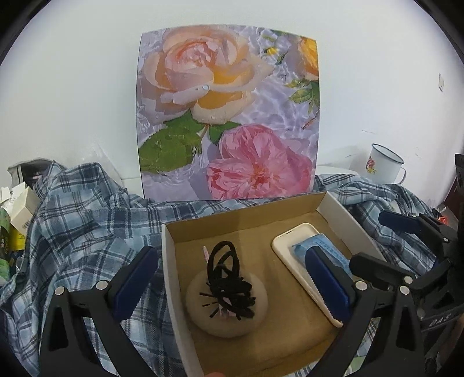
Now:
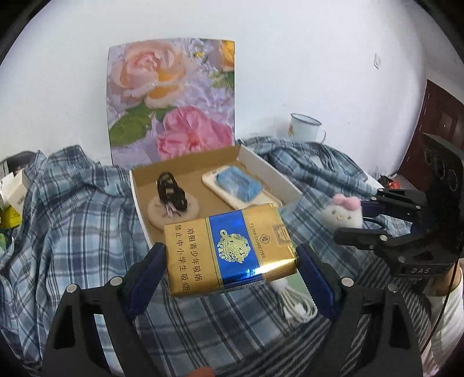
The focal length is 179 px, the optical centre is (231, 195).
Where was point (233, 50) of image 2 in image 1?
[315, 52]
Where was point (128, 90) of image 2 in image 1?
[167, 93]
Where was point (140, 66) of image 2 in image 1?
[185, 59]
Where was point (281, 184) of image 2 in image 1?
hidden
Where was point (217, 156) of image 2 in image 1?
[294, 206]
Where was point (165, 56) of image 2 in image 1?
[223, 48]
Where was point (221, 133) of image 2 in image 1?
[299, 168]
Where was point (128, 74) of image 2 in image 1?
[168, 71]
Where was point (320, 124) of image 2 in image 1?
[402, 162]
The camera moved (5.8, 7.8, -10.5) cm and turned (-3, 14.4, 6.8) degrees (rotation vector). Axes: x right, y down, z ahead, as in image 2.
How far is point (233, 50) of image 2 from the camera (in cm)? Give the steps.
Match in image 1: (315, 52)
Lens distortion: too large to triangulate
Depth by eye ≈ 32.6 cm
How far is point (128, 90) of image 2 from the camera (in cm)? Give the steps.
Match in image 1: (167, 93)
Lens distortion: too large to triangulate
Depth by eye ≈ 28.4 cm
